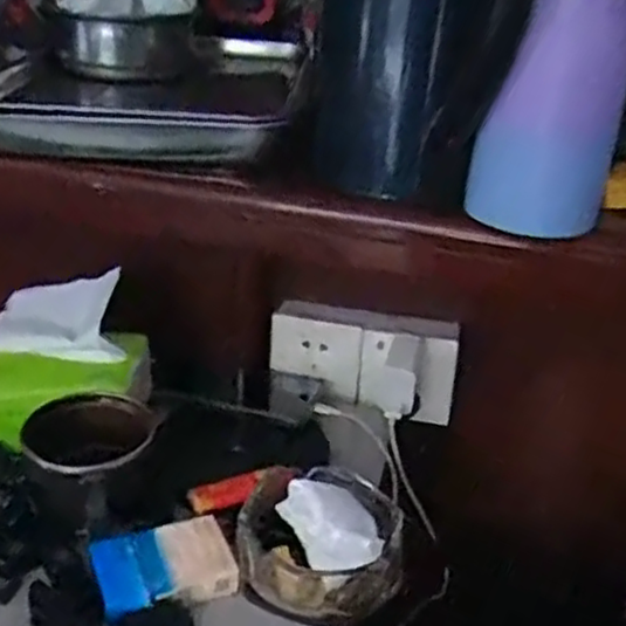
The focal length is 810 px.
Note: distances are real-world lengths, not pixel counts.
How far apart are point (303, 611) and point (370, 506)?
0.10m

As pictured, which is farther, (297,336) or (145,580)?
(297,336)

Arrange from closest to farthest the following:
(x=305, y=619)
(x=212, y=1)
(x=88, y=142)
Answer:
(x=305, y=619)
(x=88, y=142)
(x=212, y=1)

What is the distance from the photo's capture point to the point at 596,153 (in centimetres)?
87.7

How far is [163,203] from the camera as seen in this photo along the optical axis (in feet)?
2.31

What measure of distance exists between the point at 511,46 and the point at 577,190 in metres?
0.31

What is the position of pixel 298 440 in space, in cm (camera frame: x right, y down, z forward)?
(-1.2, 10.8, 68.5)

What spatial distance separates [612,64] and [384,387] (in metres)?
0.33

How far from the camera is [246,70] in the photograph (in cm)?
95.3

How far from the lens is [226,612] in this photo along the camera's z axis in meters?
0.52

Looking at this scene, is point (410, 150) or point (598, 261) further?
point (410, 150)

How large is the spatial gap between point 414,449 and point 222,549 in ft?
0.92

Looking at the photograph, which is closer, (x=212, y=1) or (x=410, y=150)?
(x=410, y=150)

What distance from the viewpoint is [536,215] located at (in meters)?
1.02

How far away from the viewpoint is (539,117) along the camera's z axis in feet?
2.72

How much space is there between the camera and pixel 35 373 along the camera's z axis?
25.10 inches

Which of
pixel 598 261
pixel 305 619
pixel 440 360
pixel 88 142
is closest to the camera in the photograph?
pixel 305 619

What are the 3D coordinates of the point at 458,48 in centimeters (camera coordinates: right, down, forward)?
(13.4, -24.4, 74.9)

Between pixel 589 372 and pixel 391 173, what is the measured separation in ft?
0.82

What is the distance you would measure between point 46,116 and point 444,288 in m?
0.35

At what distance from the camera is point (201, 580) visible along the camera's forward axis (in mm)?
534

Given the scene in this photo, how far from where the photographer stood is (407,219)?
2.024ft

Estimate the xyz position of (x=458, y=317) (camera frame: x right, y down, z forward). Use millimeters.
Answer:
(126, 4, 703)
